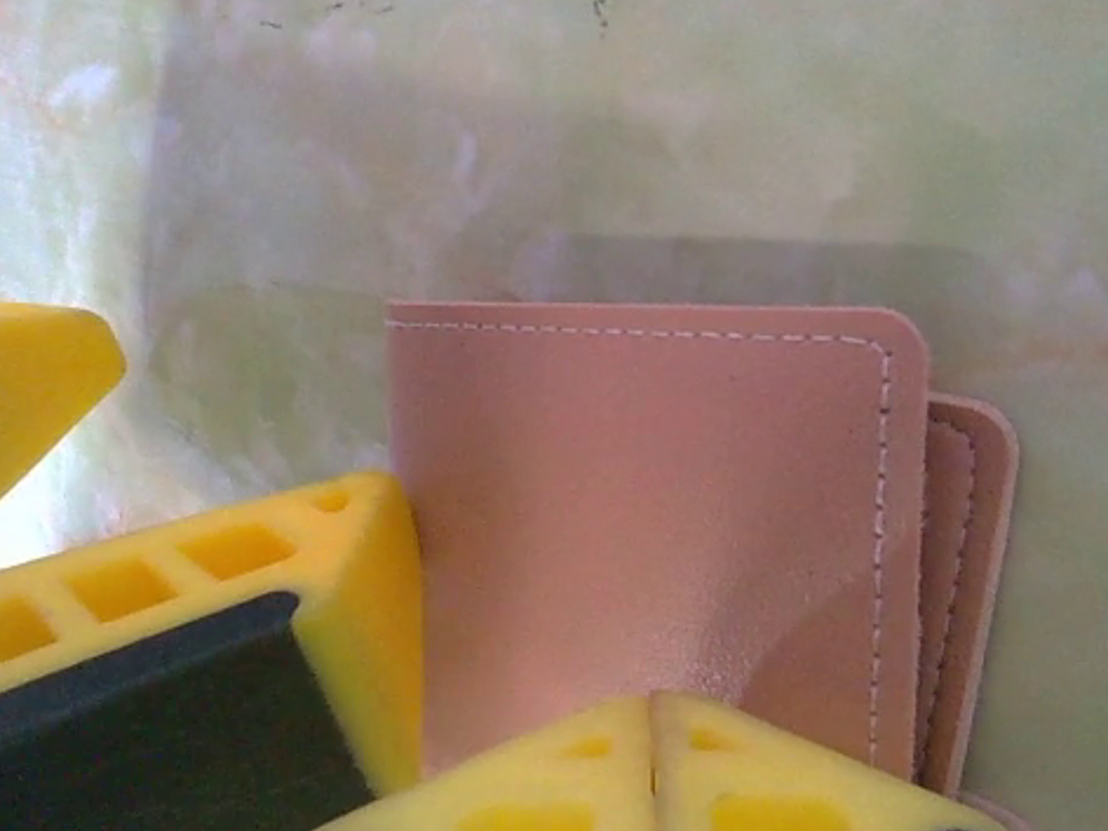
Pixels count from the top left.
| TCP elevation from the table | 2.1 cm. |
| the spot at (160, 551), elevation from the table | 4.8 cm. |
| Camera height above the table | 9.3 cm. |
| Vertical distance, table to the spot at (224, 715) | 5.3 cm. |
